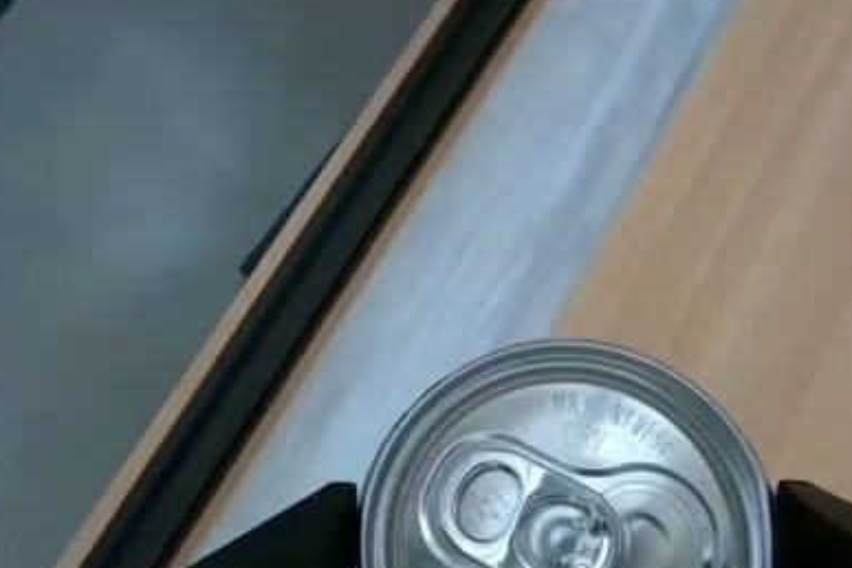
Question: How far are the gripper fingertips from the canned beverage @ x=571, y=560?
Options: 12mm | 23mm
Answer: 23mm

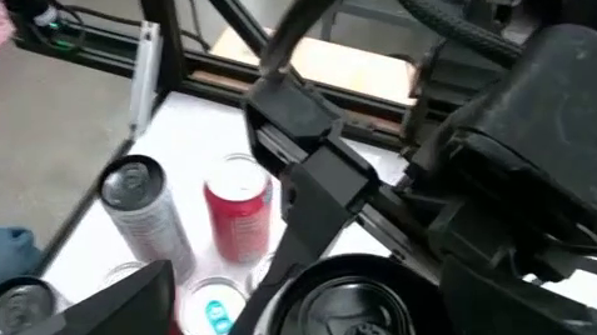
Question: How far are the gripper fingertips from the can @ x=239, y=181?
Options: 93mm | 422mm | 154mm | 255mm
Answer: 255mm

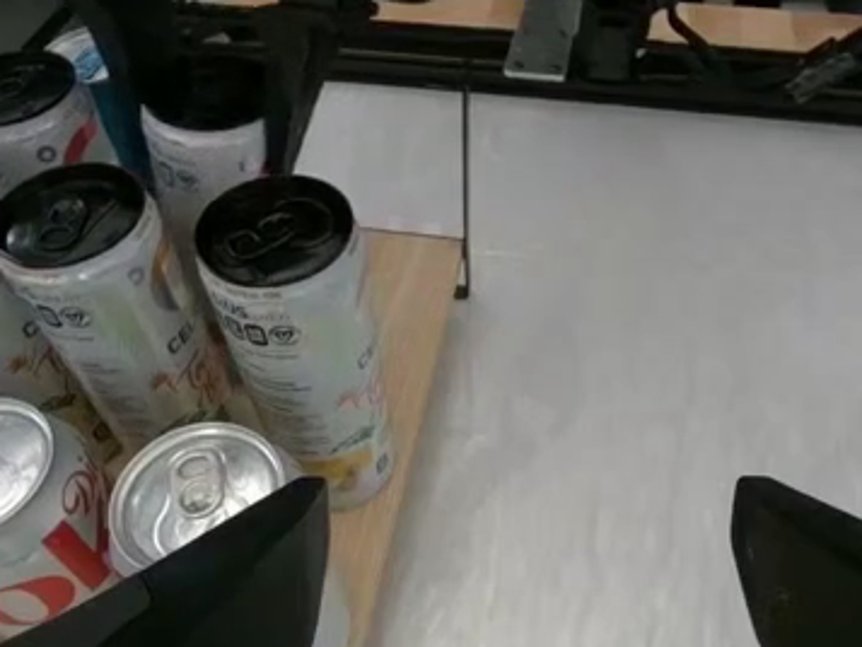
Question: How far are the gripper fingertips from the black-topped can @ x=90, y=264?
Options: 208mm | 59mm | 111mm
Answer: 208mm

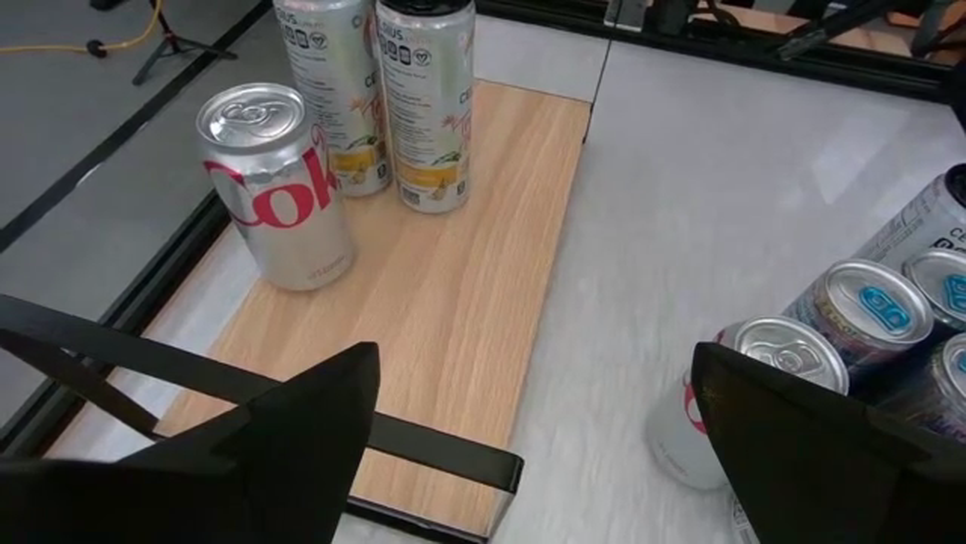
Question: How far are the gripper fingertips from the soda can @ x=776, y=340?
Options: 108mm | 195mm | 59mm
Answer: 195mm

